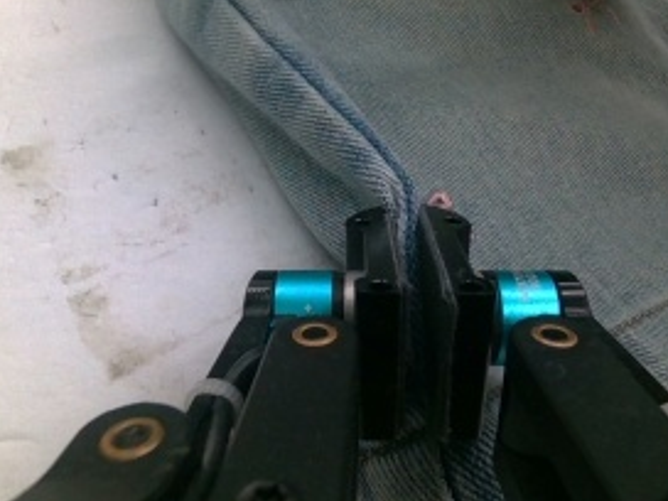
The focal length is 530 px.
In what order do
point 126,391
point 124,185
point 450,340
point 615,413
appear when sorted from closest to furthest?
point 615,413 < point 450,340 < point 126,391 < point 124,185

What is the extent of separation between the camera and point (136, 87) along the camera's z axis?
16.5 cm

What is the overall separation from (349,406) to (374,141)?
0.071 m

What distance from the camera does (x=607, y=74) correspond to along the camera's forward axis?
0.181 meters

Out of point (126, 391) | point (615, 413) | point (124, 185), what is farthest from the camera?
point (124, 185)

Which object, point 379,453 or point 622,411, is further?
point 379,453

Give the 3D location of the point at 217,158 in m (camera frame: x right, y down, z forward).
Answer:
(-0.033, -0.026, 0.151)

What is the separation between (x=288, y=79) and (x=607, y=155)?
4.00 inches

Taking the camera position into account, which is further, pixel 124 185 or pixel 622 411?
pixel 124 185

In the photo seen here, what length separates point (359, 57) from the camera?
6.80 inches

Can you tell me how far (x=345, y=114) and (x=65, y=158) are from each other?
0.079m

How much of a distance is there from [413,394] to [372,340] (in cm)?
1.9

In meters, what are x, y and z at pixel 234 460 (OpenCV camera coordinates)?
(-0.010, 0.021, 0.054)

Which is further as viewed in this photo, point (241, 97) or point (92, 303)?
point (241, 97)

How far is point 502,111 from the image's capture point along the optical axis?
166mm

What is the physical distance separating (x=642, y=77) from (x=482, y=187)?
8.8cm

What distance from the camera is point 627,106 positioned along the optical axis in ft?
0.570

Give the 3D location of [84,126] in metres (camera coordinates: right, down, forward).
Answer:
(-0.071, -0.035, 0.154)

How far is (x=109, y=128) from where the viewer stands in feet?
0.505

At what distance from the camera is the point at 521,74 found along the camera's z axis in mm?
177

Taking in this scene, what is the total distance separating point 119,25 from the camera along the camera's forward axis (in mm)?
182

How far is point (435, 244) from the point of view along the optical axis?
0.306 feet
